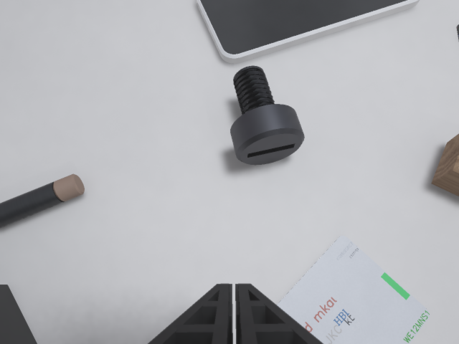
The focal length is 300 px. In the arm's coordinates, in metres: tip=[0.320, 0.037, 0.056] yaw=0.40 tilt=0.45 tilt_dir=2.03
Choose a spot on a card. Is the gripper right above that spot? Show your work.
Card: at (353, 300)
Where the gripper would land: (237, 302)
Gap right in the picture ≈ 0.058 m
Gap up in the picture ≈ 0.001 m
Picture right, in the arm's axes = (cos(yaw), sin(yaw)) = (cos(0.40), sin(0.40)) = (0.921, 0.389)
Picture up, in the arm's axes = (-sin(yaw), cos(yaw)) = (-0.389, 0.921)
Move = gap right * picture right + gap up * picture up = 0.058 * (0.921, 0.389) + 0.001 * (-0.389, 0.921) = (0.053, 0.023) m
New position = tip + move = (0.320, 0.037) + (0.053, 0.023) = (0.373, 0.060) m
Length of the move = sqrt(0.053^2 + 0.023^2) = 0.058 m
Lined up (within 0.02 m)? 0.058 >= 0.02, so no
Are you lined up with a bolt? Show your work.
Bolt: at (262, 124)
Where the gripper would land: (237, 302)
Gap right in the picture ≈ 0.015 m
Gap up in the picture ≈ 0.081 m
Picture right, in the arm's axes = (cos(yaw), sin(yaw)) = (cos(0.40), sin(0.40)) = (0.921, 0.389)
Picture up, in the arm's axes = (-sin(yaw), cos(yaw)) = (-0.389, 0.921)
Move = gap right * picture right + gap up * picture up = 0.015 * (0.921, 0.389) + 0.081 * (-0.389, 0.921) = (-0.018, 0.080) m
New position = tip + move = (0.320, 0.037) + (-0.018, 0.080) = (0.302, 0.117) m
Length of the move = sqrt((-0.018)^2 + 0.080^2) = 0.082 m
Lined up (within 0.02 m)? 0.082 >= 0.02, so no
